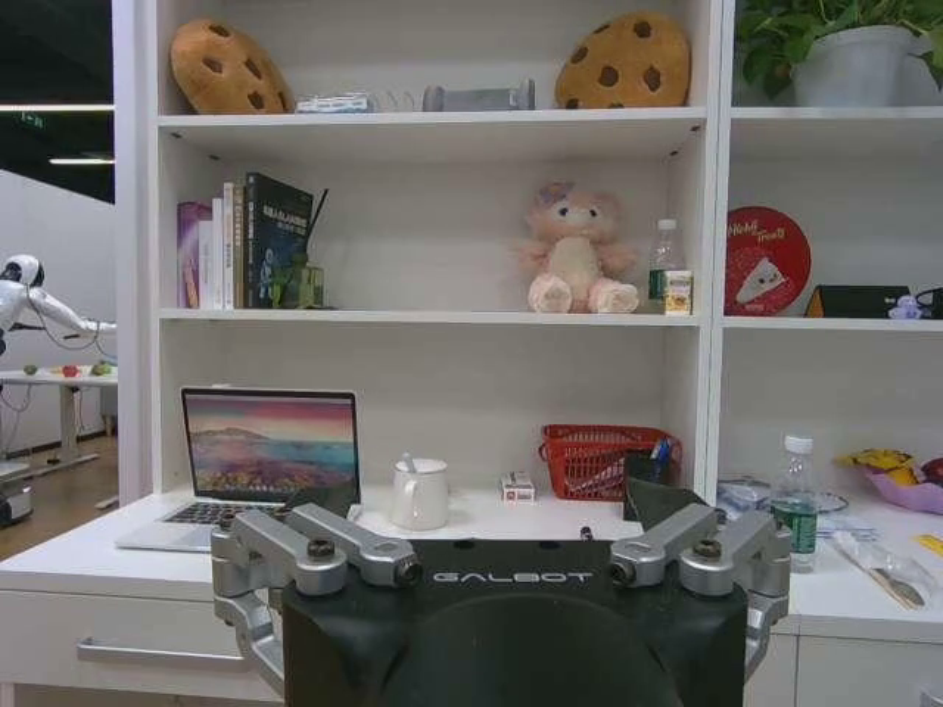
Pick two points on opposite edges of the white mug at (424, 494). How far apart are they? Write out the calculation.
Real span ≈ 8.4 cm
Edges: (394, 494), (447, 494)
Span in pixels = 447 - 394 = 53 px
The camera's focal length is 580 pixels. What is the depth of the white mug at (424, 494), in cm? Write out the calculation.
Depth = focal length * real span / span in pixels = 580 * 8.4 / 53 = 91.9 cm
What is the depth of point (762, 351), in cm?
119.1
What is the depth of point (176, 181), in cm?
109.5
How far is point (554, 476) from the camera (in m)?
1.082
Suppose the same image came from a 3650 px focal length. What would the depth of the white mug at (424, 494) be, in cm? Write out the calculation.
Depth = focal length * real span / span in pixels = 3650 * 8.4 / 53 = 578.5 cm
